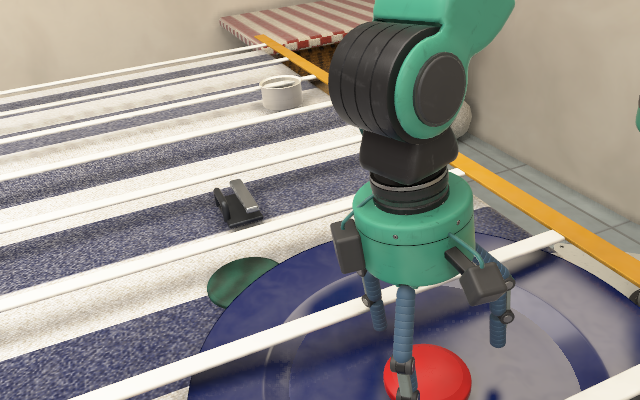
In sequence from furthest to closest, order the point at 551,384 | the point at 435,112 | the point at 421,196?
the point at 551,384 → the point at 421,196 → the point at 435,112

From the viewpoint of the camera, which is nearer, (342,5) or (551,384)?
(551,384)

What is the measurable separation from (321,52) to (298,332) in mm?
2004

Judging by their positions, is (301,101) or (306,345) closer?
(306,345)

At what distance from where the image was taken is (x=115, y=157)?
1.14 meters

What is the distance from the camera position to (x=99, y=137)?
1252mm

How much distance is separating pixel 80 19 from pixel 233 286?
7.746 feet

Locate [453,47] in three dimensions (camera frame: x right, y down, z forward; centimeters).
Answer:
(9.1, -10.4, 36.1)

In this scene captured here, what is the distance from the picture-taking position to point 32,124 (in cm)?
137.2

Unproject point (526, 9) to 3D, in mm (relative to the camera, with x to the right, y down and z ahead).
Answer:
(924, -853, 2376)

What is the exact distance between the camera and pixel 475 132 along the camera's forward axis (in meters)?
2.97

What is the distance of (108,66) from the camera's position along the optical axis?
272.3 cm

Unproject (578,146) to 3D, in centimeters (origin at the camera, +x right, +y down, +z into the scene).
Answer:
(112.3, -23.2, 230.5)

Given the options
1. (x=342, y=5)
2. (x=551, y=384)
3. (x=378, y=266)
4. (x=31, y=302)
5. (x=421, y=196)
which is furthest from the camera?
(x=342, y=5)

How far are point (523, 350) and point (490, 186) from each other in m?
0.29

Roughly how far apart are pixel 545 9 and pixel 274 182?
1.84m

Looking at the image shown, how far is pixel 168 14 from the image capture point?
2725 mm

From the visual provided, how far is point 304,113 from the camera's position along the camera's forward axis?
1.27 m

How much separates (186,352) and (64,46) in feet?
8.03

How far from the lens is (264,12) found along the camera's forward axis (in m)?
2.82

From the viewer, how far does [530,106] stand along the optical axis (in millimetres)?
2513

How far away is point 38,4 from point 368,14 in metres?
1.55

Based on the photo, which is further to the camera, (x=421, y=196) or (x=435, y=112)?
(x=421, y=196)
